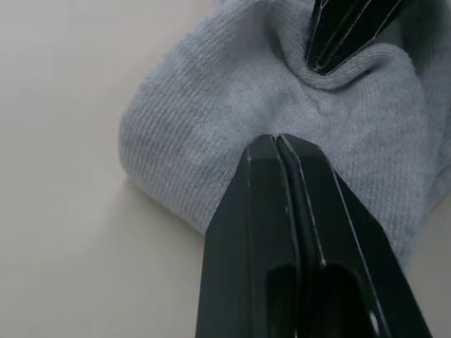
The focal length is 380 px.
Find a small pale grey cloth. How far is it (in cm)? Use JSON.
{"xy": [399, 117], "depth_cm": 9.5}
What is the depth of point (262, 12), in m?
0.11
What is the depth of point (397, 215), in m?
0.08
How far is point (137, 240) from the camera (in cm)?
9.6
